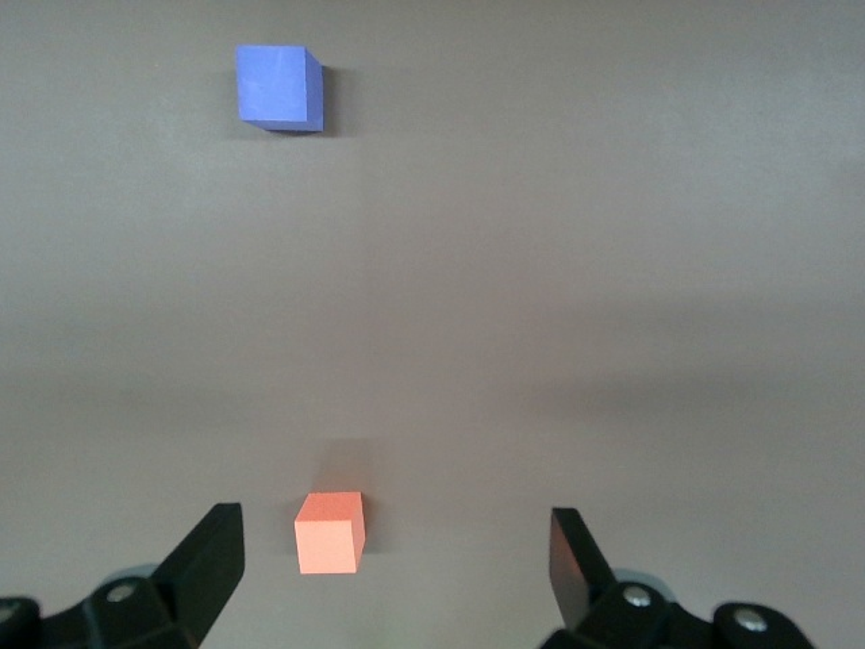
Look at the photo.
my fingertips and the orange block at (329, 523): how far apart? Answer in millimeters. 419mm.
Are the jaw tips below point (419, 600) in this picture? No.
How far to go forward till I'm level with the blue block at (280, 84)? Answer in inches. 12.3in.
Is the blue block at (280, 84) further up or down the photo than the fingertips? Up.
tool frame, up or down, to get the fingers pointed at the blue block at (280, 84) Up.
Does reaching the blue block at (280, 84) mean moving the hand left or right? Left.
